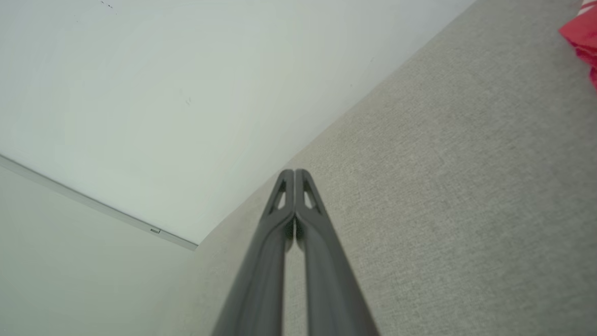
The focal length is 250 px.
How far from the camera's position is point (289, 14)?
0.51m

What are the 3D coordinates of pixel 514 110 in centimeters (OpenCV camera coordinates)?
(17.3, -4.6, 19.5)

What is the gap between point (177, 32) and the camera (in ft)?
1.79

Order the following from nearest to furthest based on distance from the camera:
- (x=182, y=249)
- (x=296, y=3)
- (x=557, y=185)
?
(x=557, y=185), (x=296, y=3), (x=182, y=249)

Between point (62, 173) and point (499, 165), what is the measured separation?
1223 mm

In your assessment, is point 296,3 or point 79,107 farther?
point 79,107

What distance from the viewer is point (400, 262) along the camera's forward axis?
20.2cm

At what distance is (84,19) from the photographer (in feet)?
1.76

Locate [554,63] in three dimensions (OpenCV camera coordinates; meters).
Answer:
(0.204, -0.083, 0.190)

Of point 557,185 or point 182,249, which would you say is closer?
point 557,185

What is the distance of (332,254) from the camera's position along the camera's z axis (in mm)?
64

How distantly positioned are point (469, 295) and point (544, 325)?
0.124 feet

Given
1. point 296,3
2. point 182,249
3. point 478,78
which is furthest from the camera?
point 182,249

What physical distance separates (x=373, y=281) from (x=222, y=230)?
0.49 meters

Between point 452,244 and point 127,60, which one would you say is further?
point 127,60

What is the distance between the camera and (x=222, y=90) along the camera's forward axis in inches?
24.71

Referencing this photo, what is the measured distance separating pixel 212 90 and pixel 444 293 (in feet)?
2.07

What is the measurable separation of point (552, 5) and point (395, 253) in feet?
0.90

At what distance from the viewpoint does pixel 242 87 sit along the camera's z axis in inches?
24.35

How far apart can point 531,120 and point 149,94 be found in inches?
29.92

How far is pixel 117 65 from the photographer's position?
60.2 cm

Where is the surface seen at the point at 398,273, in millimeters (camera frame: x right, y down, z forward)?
(79, 84, 199)

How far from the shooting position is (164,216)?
99.9 centimetres
